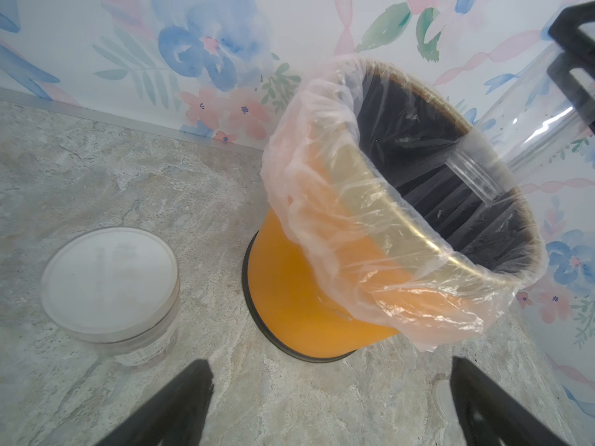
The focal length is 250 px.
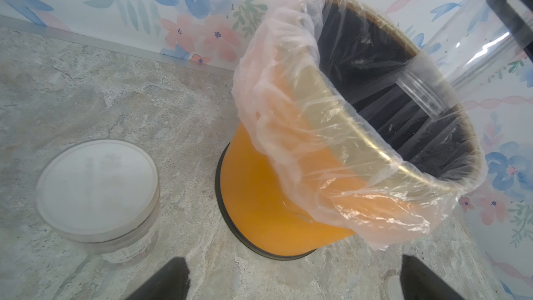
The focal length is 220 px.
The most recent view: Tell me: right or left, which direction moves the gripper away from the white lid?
right
